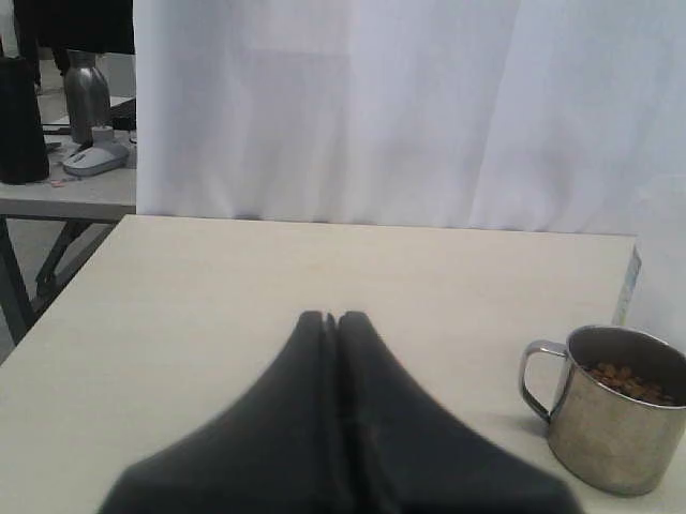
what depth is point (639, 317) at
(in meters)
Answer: Around 0.404 meters.
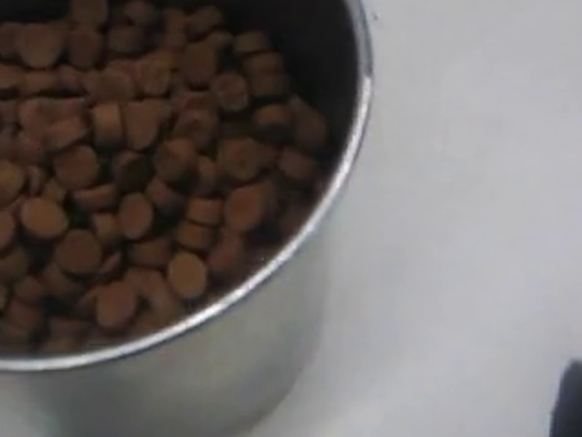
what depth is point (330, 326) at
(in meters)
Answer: Around 0.178 meters.
